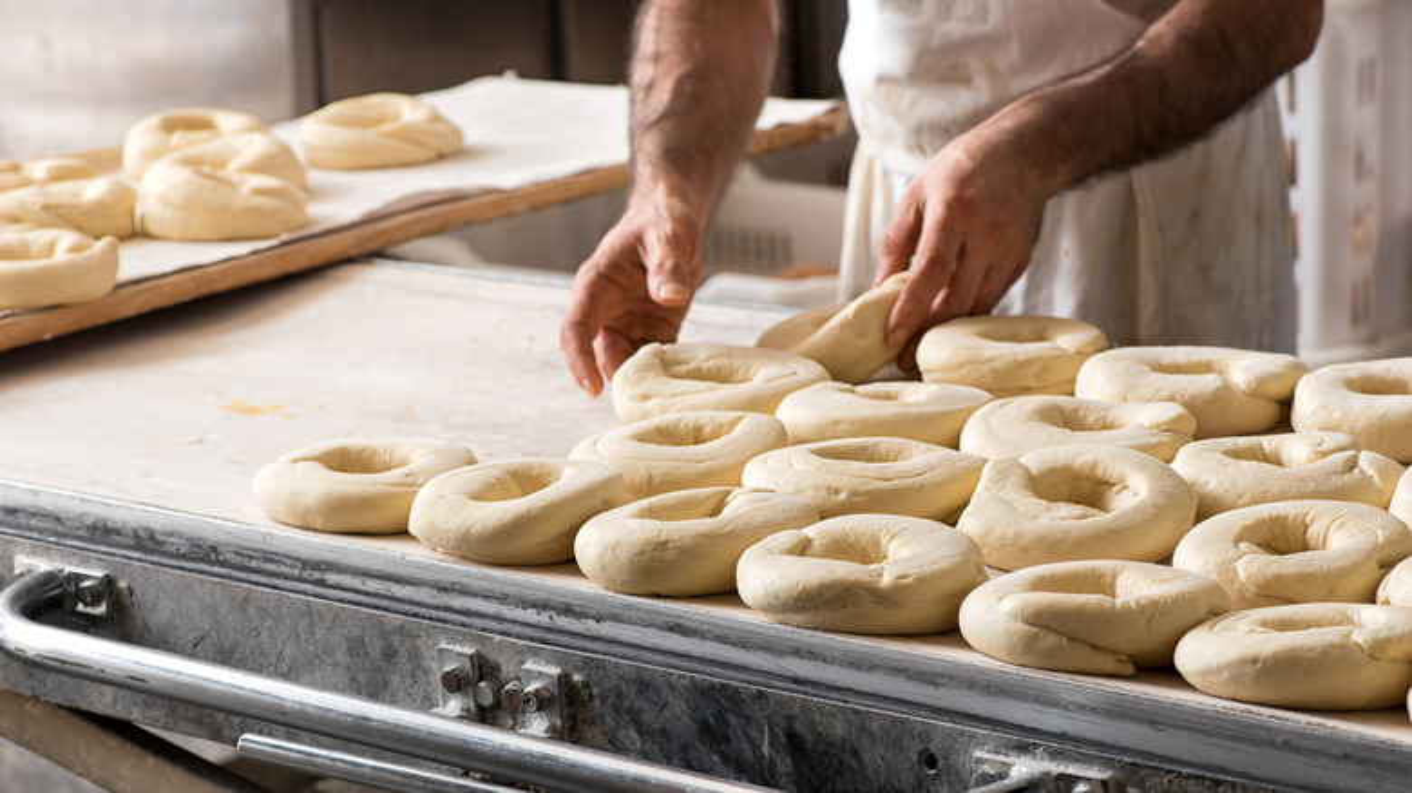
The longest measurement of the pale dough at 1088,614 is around 0.5 ft.
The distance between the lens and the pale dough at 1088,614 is 4.4 ft.
